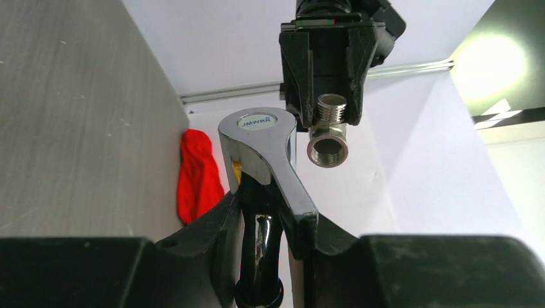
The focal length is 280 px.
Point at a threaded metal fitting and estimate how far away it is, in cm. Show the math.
Location: (328, 145)
Edges: (327, 94), (327, 167)
Apparent size = 167 - 94 = 73 px
Physical size ≈ 4.7 cm
Depth = focal length * physical size / apparent size = 280 * 4.7 / 73 = 18.0 cm
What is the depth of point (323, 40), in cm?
21.2
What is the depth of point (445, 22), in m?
0.815
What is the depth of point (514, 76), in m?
1.241
